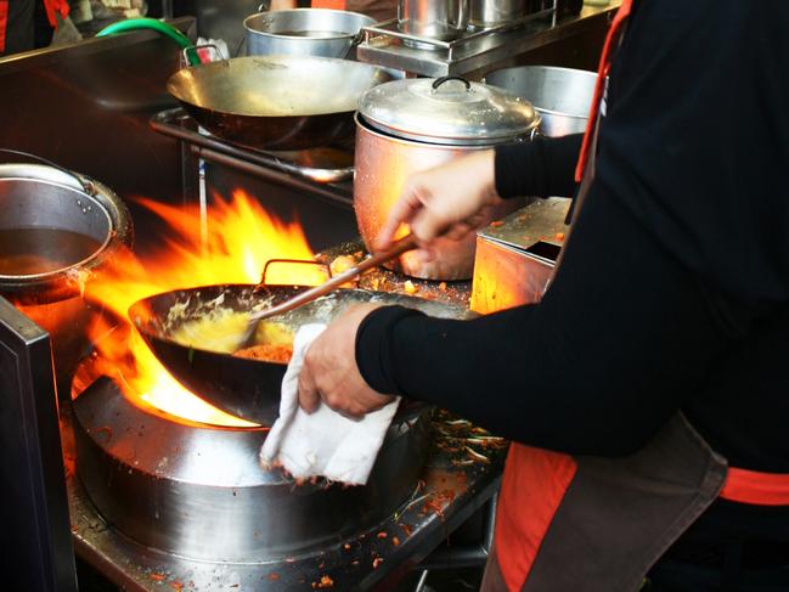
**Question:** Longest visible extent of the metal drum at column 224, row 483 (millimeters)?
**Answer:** approximately 432 mm

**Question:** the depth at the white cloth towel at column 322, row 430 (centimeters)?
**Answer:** approximately 148.1 cm

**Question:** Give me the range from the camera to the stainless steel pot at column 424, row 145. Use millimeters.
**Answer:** approximately 2031 mm

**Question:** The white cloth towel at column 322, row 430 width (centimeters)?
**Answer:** approximately 15.6 cm

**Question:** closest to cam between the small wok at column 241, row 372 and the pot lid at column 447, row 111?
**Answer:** the small wok

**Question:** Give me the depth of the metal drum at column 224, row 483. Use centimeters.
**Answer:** approximately 163.4 cm

